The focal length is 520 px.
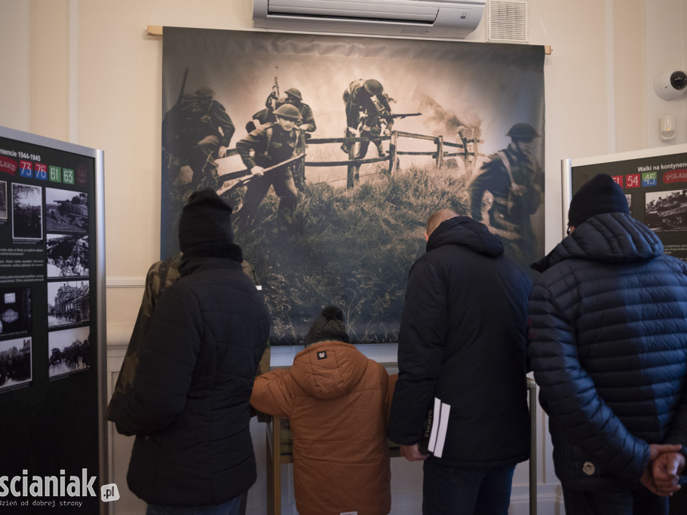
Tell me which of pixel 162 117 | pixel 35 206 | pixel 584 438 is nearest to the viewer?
pixel 584 438

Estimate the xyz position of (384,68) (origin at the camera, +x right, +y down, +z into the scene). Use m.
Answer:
(0.23, -1.05, 2.87)

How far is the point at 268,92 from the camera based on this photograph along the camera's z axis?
109 inches

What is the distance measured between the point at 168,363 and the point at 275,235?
1.42m

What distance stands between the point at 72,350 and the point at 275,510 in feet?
3.53

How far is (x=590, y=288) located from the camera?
142 centimetres

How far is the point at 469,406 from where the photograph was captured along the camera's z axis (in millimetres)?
1701

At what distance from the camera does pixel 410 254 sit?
9.41ft

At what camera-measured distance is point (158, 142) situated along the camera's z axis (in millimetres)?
2746

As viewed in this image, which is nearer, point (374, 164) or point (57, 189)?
point (57, 189)

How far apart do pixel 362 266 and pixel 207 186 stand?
0.93 metres

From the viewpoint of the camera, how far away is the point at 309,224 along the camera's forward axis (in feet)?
9.11

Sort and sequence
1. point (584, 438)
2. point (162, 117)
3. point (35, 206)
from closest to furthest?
point (584, 438) < point (35, 206) < point (162, 117)

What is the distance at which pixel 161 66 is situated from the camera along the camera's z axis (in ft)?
9.04

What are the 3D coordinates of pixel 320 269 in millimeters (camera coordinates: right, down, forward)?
(-122, 65, 2778)

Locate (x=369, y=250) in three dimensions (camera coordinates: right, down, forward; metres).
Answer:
(0.14, -0.04, 2.83)

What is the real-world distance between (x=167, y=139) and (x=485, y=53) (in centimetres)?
182

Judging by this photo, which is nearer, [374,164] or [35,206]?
[35,206]

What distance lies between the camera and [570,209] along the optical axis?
5.40 feet

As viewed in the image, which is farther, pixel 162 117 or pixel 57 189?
pixel 162 117

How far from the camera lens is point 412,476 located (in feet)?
9.58

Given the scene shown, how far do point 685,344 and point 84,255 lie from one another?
220 centimetres

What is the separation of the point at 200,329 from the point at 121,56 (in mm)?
1956
